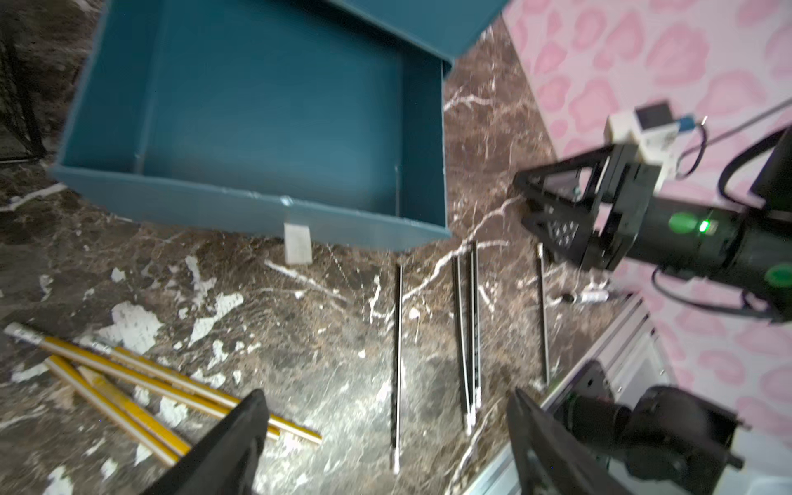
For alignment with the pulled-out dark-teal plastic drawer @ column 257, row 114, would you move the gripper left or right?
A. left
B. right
A
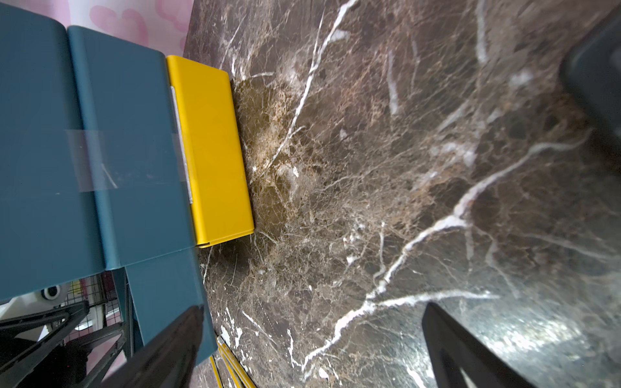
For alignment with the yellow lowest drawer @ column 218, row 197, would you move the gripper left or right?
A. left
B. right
A
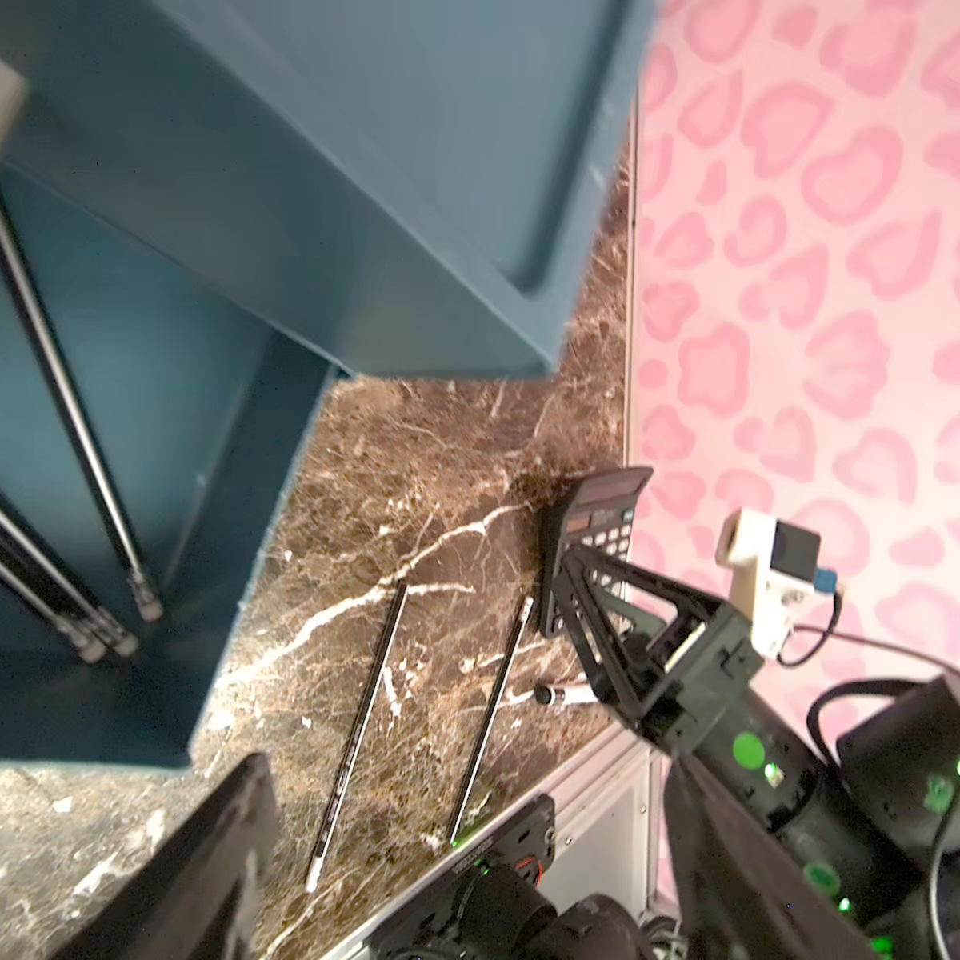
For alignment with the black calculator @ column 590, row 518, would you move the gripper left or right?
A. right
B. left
A
